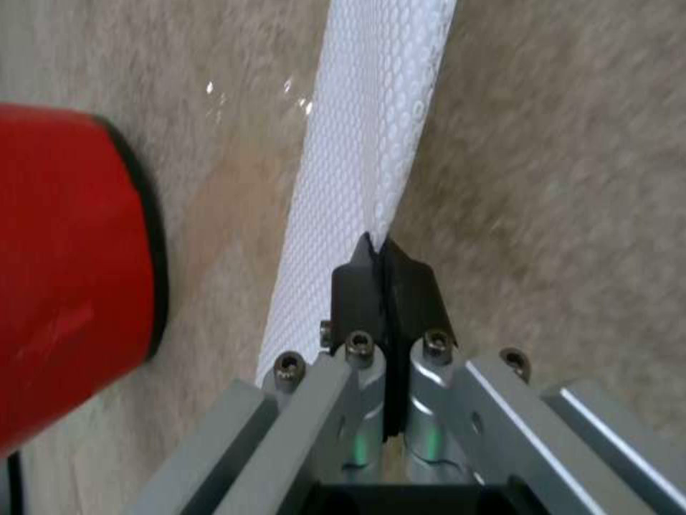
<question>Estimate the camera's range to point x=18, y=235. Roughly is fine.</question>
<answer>211 millimeters</answer>
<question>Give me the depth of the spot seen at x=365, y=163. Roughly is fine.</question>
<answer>136 millimeters</answer>
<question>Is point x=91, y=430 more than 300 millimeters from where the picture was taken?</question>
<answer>Yes</answer>
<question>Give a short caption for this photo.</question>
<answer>Gripper pinching textured white material</answer>
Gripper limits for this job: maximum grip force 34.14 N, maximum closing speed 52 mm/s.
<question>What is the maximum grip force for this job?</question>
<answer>The maximum grip force is 34.14 N.</answer>
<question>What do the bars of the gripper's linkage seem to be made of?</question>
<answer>They seem to be made of grey metal, possibly aluminium.</answer>
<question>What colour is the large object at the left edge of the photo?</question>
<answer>It is red with a black edge.</answer>
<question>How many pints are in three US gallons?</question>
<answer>There are 24 US pints in three US gallons.</answer>
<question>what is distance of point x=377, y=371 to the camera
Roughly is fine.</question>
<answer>87 millimeters</answer>
